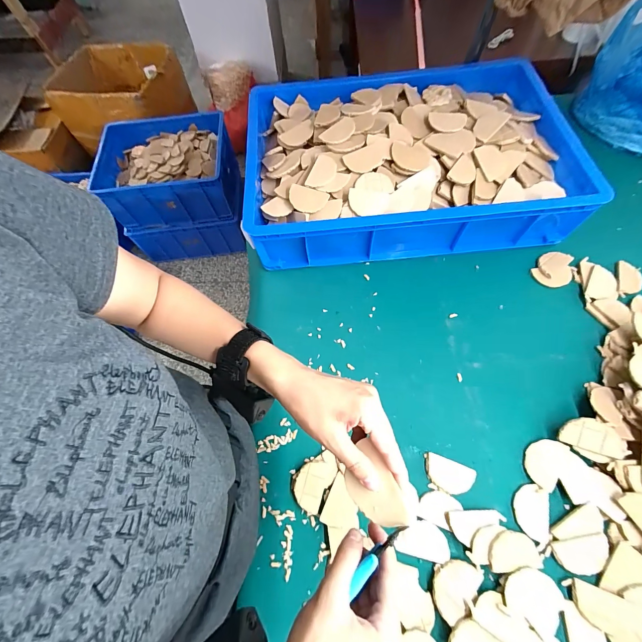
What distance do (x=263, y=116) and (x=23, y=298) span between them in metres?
0.712

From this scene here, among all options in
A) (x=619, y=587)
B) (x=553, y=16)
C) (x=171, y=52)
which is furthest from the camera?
(x=171, y=52)

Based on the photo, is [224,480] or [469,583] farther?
[469,583]

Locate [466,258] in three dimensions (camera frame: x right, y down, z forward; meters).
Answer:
(0.283, -0.122, 0.593)

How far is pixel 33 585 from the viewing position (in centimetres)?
12.6

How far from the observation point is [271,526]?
0.428 meters

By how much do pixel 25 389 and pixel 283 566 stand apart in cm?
41.6

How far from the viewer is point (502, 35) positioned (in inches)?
36.23

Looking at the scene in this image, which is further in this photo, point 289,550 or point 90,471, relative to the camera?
point 289,550

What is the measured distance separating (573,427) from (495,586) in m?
0.237

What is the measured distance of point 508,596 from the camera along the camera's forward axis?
0.372 m

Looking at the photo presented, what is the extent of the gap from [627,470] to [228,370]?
1.732ft

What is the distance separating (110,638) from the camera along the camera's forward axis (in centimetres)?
14.5

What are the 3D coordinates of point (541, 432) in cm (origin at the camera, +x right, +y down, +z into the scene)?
(33.6, 17.0, 46.4)

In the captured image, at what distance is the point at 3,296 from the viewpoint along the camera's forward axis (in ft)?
0.453

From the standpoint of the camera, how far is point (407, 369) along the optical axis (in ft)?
1.711

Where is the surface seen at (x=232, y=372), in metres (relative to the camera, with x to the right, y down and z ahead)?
(-0.084, 0.049, 0.286)

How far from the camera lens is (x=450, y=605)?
0.374m

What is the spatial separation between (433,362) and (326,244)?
0.949 ft

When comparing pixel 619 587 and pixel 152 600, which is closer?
pixel 152 600

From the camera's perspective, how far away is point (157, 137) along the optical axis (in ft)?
4.400

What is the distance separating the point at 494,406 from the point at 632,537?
0.209 m

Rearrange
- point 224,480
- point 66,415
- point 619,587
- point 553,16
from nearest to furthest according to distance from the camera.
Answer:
point 66,415, point 224,480, point 619,587, point 553,16
